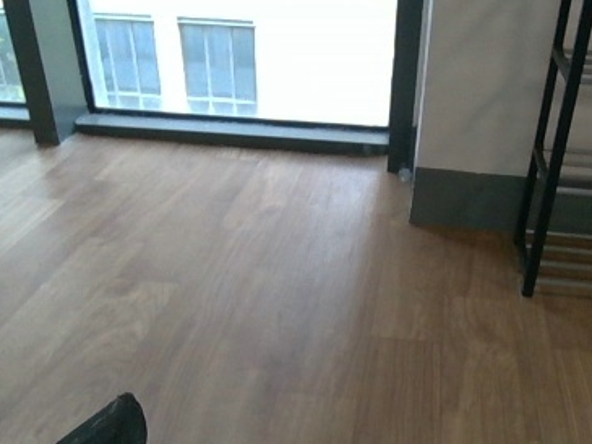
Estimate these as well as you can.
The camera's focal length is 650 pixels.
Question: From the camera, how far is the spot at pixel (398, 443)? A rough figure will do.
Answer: The depth is 75 centimeters.

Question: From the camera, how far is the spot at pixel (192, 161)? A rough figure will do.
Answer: The depth is 158 centimeters.

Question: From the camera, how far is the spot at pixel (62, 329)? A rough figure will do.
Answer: The depth is 97 centimeters.

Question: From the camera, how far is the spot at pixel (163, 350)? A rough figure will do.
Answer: The depth is 92 centimeters.

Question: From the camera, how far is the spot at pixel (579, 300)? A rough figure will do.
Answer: The depth is 100 centimeters.

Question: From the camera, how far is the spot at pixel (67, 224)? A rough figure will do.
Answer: The depth is 129 centimeters.

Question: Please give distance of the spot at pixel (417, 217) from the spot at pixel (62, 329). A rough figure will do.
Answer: It's about 67 centimeters.

